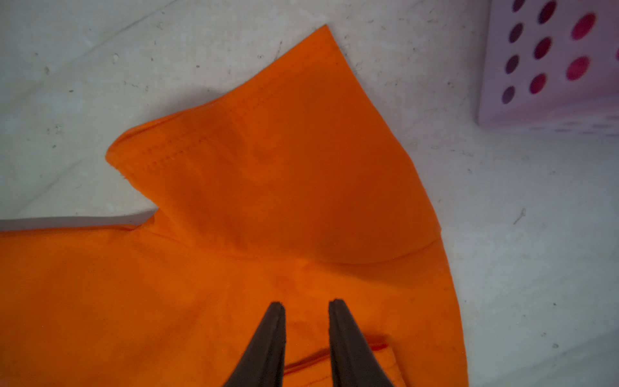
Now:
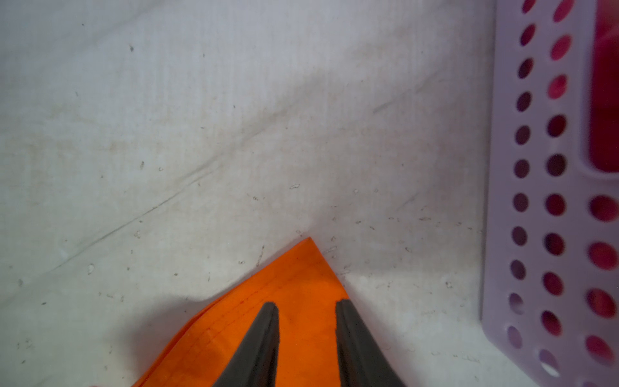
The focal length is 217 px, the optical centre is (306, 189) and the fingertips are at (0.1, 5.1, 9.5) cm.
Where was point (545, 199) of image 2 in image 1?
out of view
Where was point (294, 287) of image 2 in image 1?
[311, 77]
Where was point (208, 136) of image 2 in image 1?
out of view
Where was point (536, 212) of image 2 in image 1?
out of view
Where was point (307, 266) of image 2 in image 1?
[323, 59]
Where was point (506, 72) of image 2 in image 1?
out of view
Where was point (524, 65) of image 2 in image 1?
out of view
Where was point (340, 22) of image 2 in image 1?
out of view
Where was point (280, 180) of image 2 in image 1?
out of view
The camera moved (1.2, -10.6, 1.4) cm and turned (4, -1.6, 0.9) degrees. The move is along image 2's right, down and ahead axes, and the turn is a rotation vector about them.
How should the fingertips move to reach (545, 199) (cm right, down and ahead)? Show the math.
Match in image 1: out of view, so can't triangulate
Estimated depth ~ 9.3 cm
Right of the camera = (x - centre x) * depth / focal length = (545 - 306) * 9.3 / 217 = 10.2 cm
Down from the camera = (y - centre y) * depth / focal length = (199 - 189) * 9.3 / 217 = 0.4 cm
From the fingertips = (right, down, depth) - fingertips = (10.2, 0.4, 9.3) - (0.1, 5.1, 9.5) = (10.1, -4.7, -0.2) cm
Between the fingers? no
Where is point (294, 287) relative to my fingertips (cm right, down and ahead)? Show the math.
Match in image 1: (311, 77)
Lens distortion: small
Corrected for the turn = (311, 77) rotated by (-4, 1.6, -0.9) degrees = (315, 95)
Parallax in y = 95 - 287 = -192 px
Pixels from centre = 95 - 189 = -94 px
Depth = (focal length * move down - pixels from centre * move ahead) / parallax = (217 * (-10.6) - (-94) * 1.4) / (-192) = (-2300.2 - (-131.6)) / (-192) = -2168.6 / (-192) = 11.3 cm
Right of the camera ~ -0.6 cm
Down from the camera ~ 4.7 cm
From the fingertips = (right, down, depth) - fingertips = (-0.6, 4.7, 11.3) - (0.1, 5.1, 9.5) = (-0.7, -0.4, 1.8) cm
Between the fingers? no
